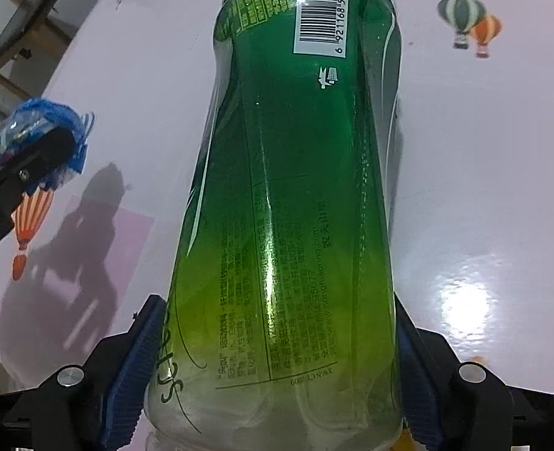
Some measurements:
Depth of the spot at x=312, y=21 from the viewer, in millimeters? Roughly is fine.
Relative to the camera, the spot at x=312, y=21 sits at a depth of 105 mm.

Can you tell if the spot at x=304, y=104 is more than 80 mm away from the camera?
yes

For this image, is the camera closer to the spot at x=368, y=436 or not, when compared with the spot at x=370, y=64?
yes

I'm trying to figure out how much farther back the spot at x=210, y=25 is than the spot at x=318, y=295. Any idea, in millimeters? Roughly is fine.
The front-to-back separation from the spot at x=318, y=295 back to the spot at x=210, y=25 is 172 mm.

